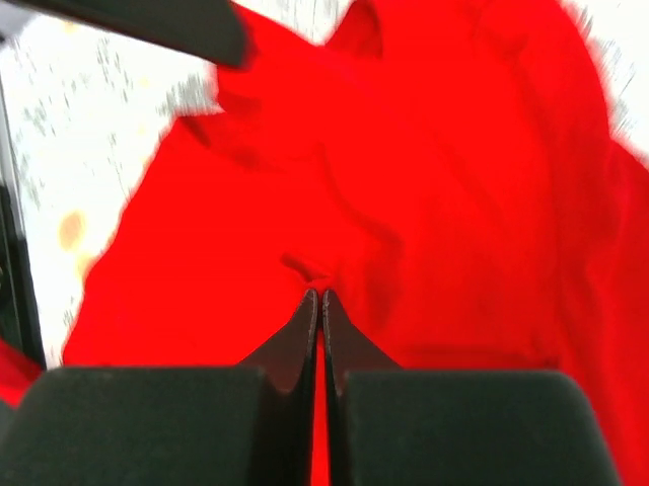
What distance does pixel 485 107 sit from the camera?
9.02 inches

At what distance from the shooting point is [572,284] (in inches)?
7.67

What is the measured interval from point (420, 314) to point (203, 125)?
0.21 m

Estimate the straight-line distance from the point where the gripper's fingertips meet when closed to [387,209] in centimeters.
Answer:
10.1

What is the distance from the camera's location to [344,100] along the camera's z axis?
10.09 inches

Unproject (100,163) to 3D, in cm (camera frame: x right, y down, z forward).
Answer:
(-19.5, -7.3, 34.4)

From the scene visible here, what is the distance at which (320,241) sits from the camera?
0.25 metres

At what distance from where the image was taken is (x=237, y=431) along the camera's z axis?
0.03m

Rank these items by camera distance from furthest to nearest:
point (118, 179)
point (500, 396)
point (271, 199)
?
point (118, 179)
point (271, 199)
point (500, 396)

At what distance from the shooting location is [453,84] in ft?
0.78

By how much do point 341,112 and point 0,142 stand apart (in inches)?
14.91

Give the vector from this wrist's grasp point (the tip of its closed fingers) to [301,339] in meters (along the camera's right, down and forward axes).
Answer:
(-0.004, 0.003, -0.054)

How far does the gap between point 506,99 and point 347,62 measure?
0.342 ft

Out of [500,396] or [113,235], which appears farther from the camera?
[113,235]

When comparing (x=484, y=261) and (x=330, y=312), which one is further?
(x=484, y=261)

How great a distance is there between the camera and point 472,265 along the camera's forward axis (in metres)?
0.21

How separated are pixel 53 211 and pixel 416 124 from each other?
1.067 feet

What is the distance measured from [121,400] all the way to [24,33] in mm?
556

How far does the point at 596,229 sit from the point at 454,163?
0.258ft

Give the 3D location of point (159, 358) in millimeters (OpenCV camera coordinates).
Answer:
(-117, 79, 281)

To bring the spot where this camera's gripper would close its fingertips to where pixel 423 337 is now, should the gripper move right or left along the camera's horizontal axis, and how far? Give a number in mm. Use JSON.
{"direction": "right", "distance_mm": 54}

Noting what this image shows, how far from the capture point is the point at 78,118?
367mm

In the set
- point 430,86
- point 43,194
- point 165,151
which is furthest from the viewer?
point 43,194

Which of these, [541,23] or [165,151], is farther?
[165,151]

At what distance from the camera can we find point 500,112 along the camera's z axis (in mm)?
225

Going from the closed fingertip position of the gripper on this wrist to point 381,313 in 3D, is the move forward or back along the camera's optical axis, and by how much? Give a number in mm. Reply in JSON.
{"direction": "forward", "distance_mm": 73}

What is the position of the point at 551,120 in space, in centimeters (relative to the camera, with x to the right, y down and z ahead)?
(12.1, -6.8, 21.1)
